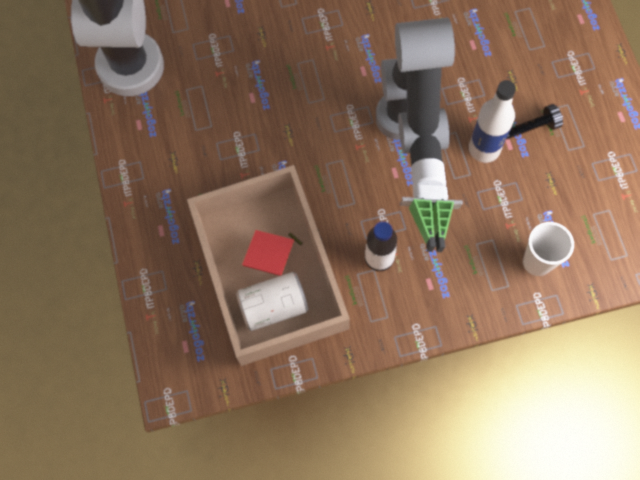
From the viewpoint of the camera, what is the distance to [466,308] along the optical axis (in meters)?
1.533

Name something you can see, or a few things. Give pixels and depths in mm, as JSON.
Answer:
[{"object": "can", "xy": [272, 301], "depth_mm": 1467}]

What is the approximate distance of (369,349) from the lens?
151.3 cm

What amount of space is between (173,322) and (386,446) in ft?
2.619

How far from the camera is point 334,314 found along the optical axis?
5.025 ft

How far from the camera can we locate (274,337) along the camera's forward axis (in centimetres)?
152.1

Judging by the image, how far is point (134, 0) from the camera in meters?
1.507

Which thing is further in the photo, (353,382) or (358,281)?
(353,382)

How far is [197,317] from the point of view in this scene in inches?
60.58

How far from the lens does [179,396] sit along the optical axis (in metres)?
1.494

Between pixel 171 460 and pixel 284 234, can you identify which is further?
pixel 171 460

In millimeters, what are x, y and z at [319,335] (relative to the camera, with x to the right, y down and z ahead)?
(-1, 165, 1493)

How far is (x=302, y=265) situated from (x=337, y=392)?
0.685 m

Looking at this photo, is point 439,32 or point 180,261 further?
point 180,261

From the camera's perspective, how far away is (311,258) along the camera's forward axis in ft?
5.139

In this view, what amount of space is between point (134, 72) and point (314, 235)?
492mm

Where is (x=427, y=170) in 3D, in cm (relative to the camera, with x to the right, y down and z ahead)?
(17.7, -11.4, 141.8)

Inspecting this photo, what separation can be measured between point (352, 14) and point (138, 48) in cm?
43.3
